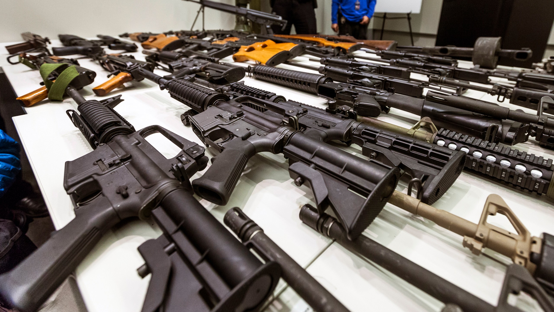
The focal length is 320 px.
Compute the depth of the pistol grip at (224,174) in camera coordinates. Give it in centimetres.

51.6 centimeters

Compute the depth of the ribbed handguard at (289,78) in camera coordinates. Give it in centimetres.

94.9 centimeters

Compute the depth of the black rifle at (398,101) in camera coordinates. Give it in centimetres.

75.0 centimeters

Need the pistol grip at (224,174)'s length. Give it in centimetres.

11.9 centimeters

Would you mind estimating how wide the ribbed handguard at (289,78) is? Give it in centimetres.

4.9 centimeters

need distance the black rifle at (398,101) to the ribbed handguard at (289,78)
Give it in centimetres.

33.7 centimeters

